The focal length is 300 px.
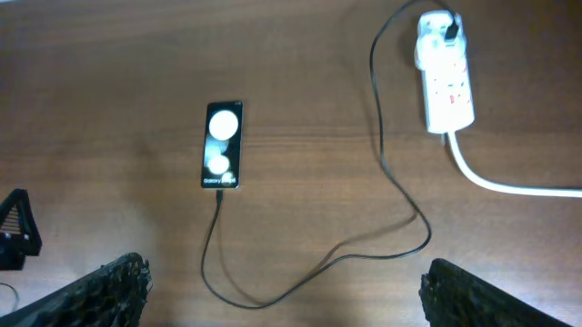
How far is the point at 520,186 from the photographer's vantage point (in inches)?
17.34

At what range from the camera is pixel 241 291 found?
47.7 centimetres

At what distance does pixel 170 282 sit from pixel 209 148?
24.1 cm

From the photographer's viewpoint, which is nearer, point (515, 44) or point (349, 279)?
point (349, 279)

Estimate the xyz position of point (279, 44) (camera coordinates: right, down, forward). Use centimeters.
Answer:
(-1.7, -23.0, 57.5)

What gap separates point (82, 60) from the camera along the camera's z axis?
25.90 inches

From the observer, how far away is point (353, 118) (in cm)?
51.2

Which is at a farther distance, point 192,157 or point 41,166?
point 41,166

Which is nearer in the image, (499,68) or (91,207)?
(499,68)

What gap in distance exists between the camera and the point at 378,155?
19.25 inches

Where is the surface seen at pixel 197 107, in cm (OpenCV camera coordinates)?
(-17.6, -10.7, 57.3)

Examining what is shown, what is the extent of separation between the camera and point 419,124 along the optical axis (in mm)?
490

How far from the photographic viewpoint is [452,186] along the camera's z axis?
458 millimetres

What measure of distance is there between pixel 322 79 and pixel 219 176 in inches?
10.08

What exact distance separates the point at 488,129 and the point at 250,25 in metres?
0.475

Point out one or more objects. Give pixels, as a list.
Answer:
- thick white cord [511, 189]

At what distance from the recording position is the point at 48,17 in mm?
709

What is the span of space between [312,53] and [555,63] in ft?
1.309
